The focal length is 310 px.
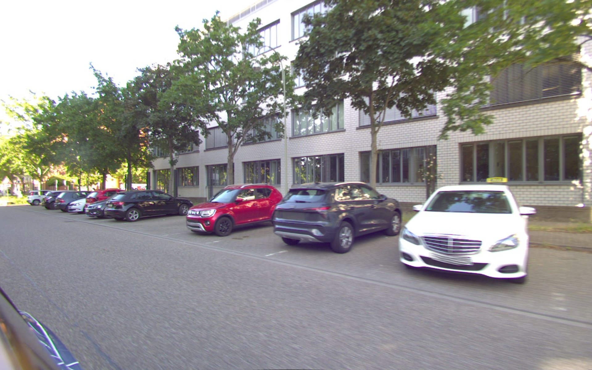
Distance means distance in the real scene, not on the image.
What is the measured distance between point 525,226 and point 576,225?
567 cm

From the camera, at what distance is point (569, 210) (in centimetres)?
1028

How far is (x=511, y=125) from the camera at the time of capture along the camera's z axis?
1398cm

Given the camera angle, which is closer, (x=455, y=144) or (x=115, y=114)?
(x=455, y=144)

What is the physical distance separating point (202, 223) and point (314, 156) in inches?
521

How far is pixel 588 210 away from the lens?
33.1 ft

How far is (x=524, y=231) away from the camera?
14.8ft

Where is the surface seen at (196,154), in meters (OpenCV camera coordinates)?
(-9.60, -2.91, 31.10)

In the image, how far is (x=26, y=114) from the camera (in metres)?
33.7

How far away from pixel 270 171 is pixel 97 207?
1223cm

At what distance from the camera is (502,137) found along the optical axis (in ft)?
46.7

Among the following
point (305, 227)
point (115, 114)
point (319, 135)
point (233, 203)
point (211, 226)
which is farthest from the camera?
point (115, 114)

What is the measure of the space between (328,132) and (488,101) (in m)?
12.8

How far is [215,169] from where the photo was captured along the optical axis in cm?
2940

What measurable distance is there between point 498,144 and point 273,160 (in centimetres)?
1465

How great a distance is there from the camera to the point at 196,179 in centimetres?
3204

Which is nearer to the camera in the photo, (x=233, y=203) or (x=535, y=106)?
(x=233, y=203)

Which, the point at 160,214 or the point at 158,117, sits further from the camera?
the point at 158,117

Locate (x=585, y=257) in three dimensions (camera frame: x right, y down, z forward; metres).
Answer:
(5.71, 1.39, 5.97)

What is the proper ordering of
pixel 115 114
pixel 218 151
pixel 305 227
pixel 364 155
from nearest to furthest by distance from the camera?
pixel 305 227 → pixel 364 155 → pixel 115 114 → pixel 218 151

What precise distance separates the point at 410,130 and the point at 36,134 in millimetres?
37932

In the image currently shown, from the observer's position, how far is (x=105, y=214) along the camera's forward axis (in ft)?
47.2

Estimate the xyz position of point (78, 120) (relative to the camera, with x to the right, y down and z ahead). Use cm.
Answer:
(-1564, -452, 2261)
